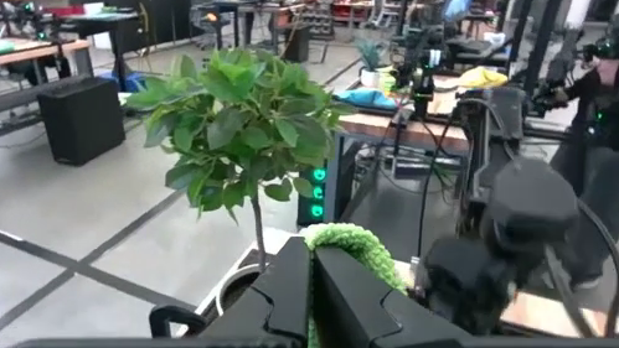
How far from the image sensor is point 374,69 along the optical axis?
2.244m

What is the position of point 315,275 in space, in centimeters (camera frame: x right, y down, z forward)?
(0.1, 2.3, 8.9)

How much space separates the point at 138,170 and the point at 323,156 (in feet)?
10.022

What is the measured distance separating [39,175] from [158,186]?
949 mm

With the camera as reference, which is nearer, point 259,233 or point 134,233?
point 259,233

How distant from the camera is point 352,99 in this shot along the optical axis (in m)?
1.933

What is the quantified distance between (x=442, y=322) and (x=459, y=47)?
9.413ft

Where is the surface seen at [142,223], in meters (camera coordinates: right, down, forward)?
(-1.055, 0.312, 2.444)

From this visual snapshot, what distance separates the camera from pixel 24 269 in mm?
1965

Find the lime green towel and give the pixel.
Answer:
(351, 247)

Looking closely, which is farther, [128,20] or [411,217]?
[128,20]

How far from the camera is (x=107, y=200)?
104.99 inches

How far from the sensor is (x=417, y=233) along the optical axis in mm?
2498

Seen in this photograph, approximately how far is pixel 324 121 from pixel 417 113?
1.460 meters

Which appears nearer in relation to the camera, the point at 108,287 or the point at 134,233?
the point at 108,287

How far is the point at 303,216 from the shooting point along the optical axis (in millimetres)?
2428

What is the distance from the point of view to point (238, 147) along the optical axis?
0.388 meters

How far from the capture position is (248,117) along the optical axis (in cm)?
36.7
